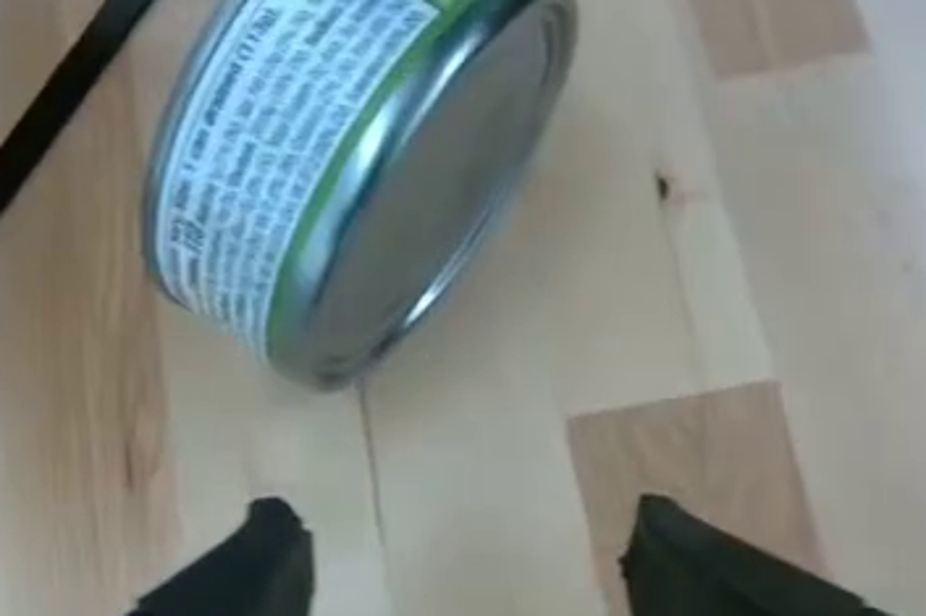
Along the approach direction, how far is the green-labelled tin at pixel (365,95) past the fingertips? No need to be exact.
Close to 0.03 meters.
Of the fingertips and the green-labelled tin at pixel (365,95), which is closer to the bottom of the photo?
The fingertips are closer to the bottom edge than the green-labelled tin at pixel (365,95).
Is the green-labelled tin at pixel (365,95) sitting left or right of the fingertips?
Looks like left.
